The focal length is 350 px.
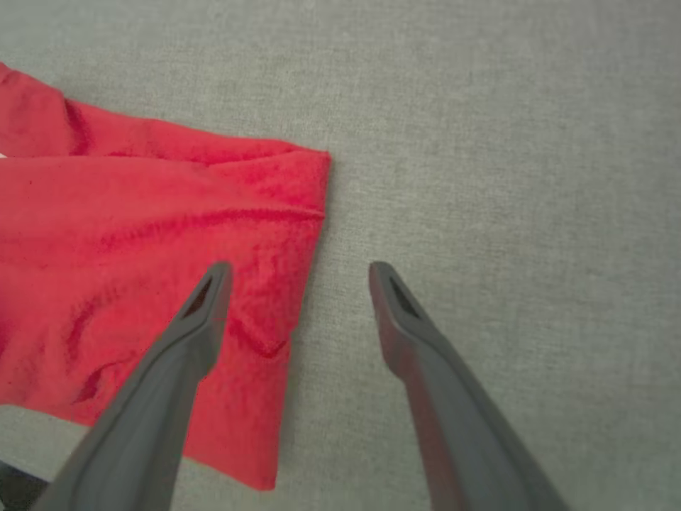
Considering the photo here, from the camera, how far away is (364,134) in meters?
0.183

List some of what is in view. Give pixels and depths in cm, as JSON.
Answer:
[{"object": "garment", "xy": [92, 248], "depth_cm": 15.5}]

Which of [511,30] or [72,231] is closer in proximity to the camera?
[72,231]

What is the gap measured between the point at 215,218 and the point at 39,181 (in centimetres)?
9.5

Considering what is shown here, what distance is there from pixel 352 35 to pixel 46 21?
0.765ft

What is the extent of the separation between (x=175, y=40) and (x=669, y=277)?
294 millimetres

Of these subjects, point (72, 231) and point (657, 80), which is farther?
point (657, 80)

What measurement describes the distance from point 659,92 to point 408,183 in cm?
13.5

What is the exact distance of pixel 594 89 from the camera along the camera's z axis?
0.186 metres

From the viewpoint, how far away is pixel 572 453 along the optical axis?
6.14 inches

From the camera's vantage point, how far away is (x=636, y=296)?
0.537 feet

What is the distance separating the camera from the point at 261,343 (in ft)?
0.518

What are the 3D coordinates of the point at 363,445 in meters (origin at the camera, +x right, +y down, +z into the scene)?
(0.010, 0.087, 0.160)

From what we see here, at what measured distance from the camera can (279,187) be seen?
16.7 centimetres

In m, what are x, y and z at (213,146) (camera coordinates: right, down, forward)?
(-0.067, -0.057, 0.175)

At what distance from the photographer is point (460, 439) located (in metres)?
0.064

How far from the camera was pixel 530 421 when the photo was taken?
0.518 ft
